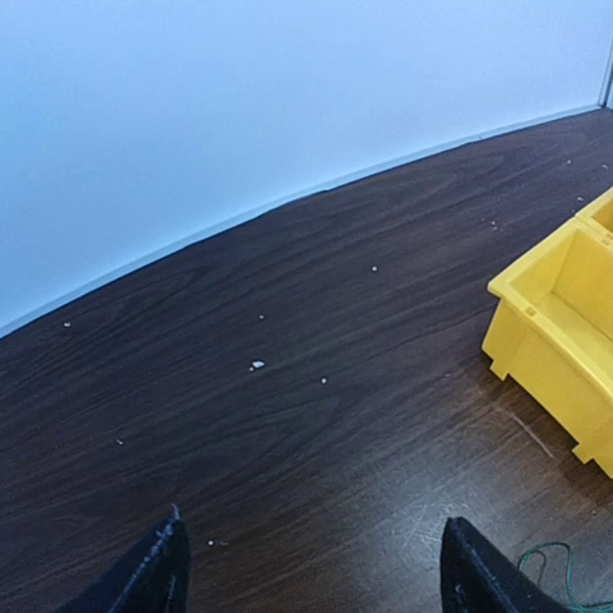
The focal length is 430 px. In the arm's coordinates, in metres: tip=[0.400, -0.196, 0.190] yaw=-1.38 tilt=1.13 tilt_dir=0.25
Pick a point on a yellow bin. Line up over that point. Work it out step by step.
Yellow bin: at (600, 332)
Going straight down, the gripper lands at: (347, 592)
Error right in the image ≈ 0.227 m
Error up in the image ≈ 0.176 m
Image right, in the arm's axes = (cos(yaw), sin(yaw)) = (cos(-1.38), sin(-1.38)) = (0.190, -0.982)
Image up, in the arm's axes = (-sin(yaw), cos(yaw)) = (0.982, 0.190)
Move = error right · image right + error up · image up = 0.227 · (0.190, -0.982) + 0.176 · (0.982, 0.190) = (0.216, -0.189) m
Target = tip + move = (0.400, -0.196) + (0.216, -0.189) = (0.616, -0.385) m
Length of the move = √(0.216² + (-0.189)²) = 0.287 m
Lined up to begin with (within 0.02 m)? 0.287 ≥ 0.02, so no
